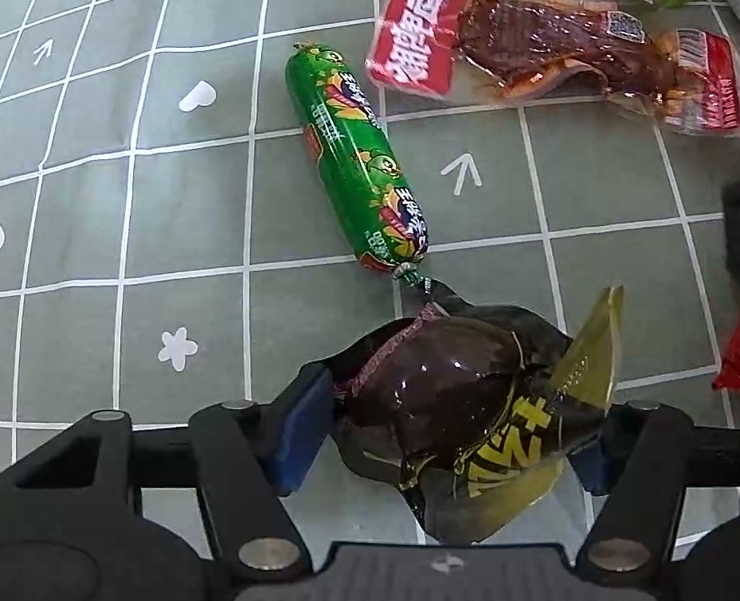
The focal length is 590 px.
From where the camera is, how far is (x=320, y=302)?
0.592 feet

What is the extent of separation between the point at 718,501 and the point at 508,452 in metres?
0.079

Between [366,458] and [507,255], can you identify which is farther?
[507,255]

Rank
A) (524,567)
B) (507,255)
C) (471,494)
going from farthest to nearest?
(507,255), (471,494), (524,567)

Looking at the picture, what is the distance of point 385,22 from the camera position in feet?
0.636

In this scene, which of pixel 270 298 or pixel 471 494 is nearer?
pixel 471 494

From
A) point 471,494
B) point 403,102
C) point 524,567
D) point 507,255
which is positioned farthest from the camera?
point 403,102

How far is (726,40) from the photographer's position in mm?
184

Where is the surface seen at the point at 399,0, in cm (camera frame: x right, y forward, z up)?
(0.8, 19.5, 10.8)

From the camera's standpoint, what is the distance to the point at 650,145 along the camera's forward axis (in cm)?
17.9

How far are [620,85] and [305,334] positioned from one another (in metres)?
0.133

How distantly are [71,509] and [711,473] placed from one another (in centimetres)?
9.4

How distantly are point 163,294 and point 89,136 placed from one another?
3.22 inches

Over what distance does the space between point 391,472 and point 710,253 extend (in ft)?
0.399

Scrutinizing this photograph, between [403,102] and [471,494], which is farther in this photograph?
[403,102]

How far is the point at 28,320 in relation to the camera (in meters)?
0.195

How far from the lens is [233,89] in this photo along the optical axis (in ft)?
0.690

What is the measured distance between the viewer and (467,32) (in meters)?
0.189

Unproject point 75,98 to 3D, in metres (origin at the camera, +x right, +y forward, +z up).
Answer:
(-0.130, 0.223, 0.083)

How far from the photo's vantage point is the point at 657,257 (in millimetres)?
168

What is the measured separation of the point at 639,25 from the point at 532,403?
0.517ft

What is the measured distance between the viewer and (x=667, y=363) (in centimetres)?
15.8

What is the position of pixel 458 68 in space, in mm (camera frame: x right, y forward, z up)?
(30, 198, 82)
